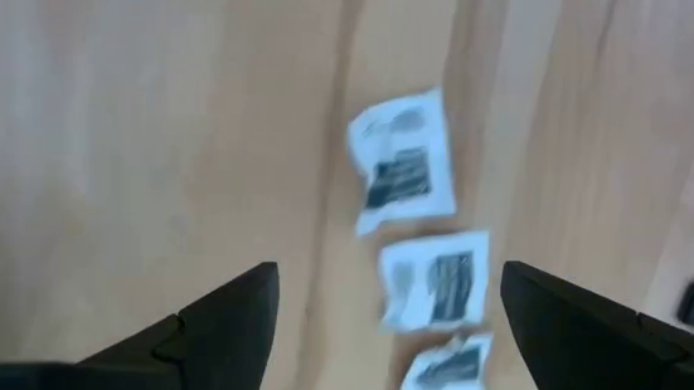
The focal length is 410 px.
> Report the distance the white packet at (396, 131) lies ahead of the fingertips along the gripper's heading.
8.0cm or so.
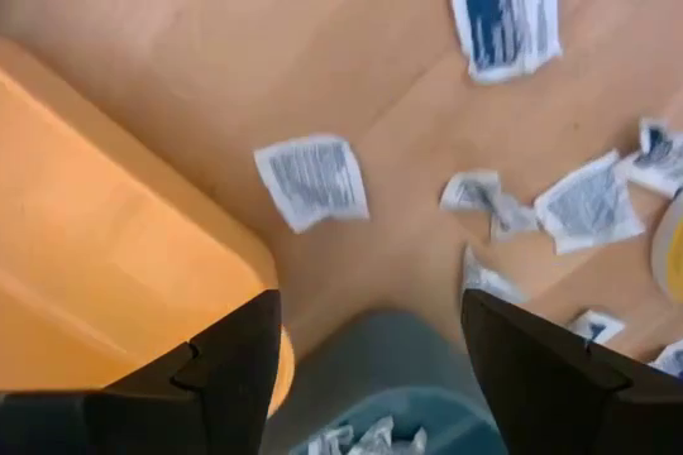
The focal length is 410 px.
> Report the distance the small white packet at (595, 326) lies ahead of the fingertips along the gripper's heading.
11.1cm or so.
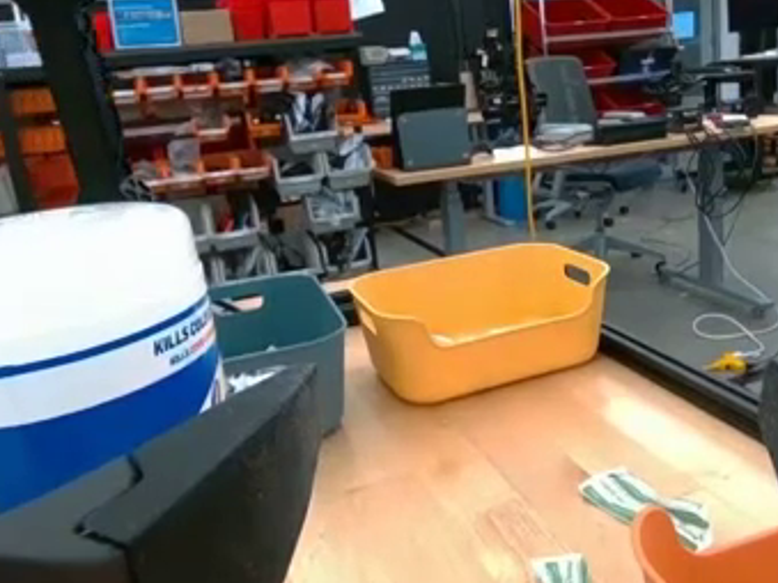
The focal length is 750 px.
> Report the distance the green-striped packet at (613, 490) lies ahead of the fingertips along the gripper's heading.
26.9cm or so.
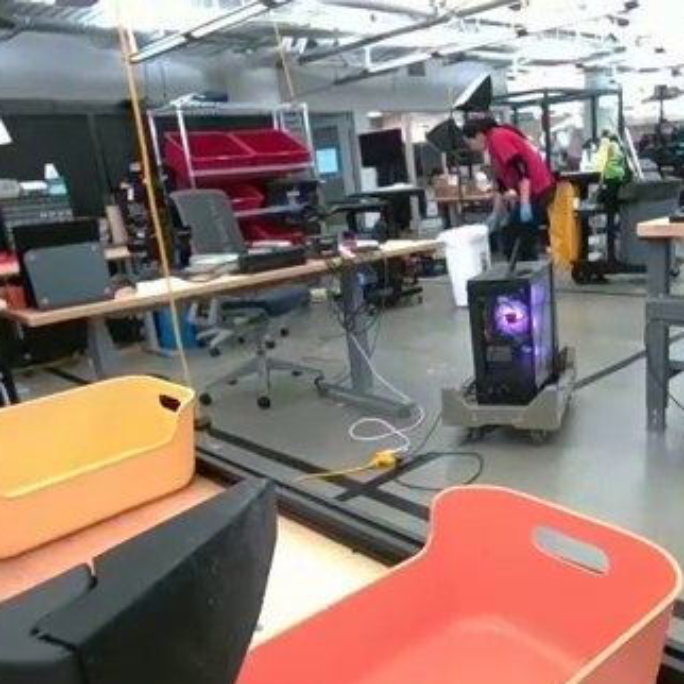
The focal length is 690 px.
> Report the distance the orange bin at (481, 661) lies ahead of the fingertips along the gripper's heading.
18.4cm or so.
